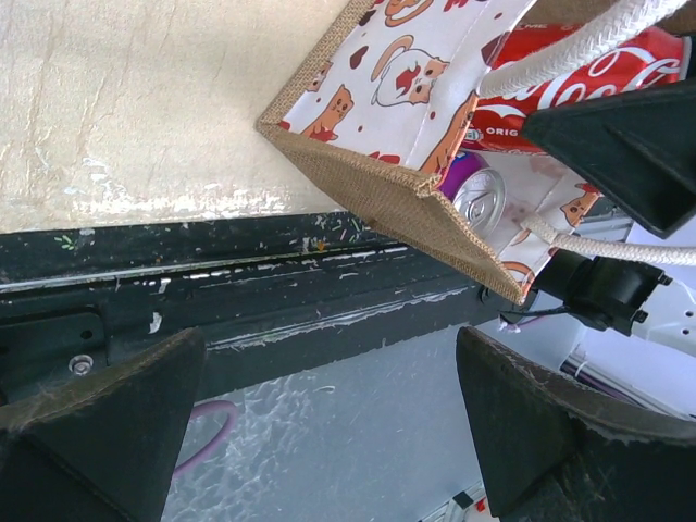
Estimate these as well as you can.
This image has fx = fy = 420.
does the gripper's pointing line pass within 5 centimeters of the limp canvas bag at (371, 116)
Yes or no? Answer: Yes.
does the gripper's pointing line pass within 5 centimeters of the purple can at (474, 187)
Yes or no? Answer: No.
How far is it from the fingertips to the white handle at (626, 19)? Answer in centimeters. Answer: Around 12.6 centimeters.
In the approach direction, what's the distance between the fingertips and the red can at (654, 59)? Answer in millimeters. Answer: Around 102 millimeters.
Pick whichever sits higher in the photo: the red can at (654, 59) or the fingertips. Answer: The red can at (654, 59).
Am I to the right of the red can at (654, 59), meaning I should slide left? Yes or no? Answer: No.
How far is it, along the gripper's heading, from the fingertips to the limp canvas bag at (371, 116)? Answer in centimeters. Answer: Around 12.5 centimeters.
